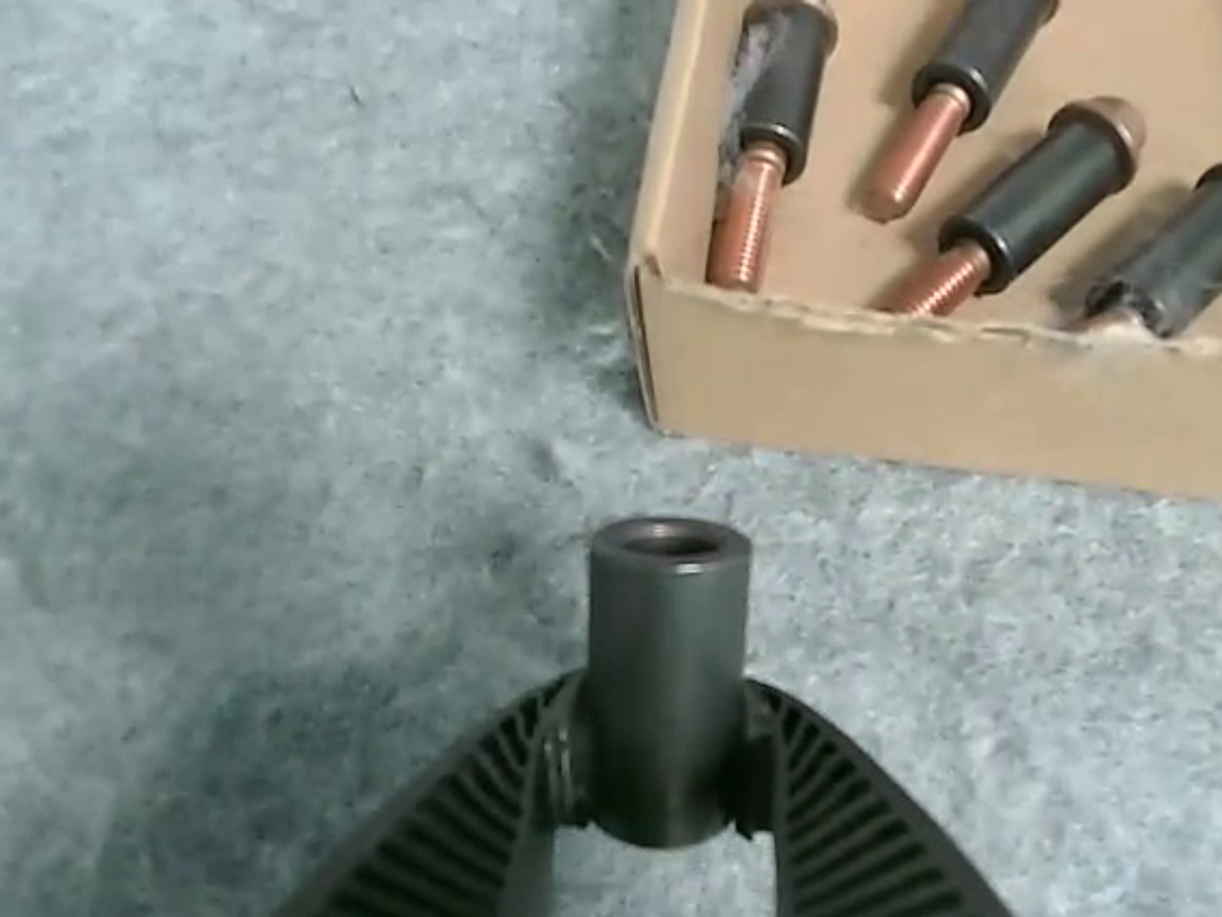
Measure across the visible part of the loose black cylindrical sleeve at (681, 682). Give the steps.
True size ≈ 1.8 cm
Edges: (586, 678), (743, 685)
Size in the image = sqrt((743 - 586)^2 + (685 - 678)^2) = 157 px
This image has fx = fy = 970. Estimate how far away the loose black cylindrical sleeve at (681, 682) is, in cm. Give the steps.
Depth = focal length * true size / size in the image = 970 * 1.8 / 157 = 11.1 cm
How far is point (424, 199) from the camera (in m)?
0.205
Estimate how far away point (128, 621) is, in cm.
16.6
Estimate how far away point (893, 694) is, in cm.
16.1
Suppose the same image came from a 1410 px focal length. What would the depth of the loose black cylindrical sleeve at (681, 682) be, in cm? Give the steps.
Depth = focal length * true size / size in the image = 1410 * 1.8 / 157 = 16.2 cm
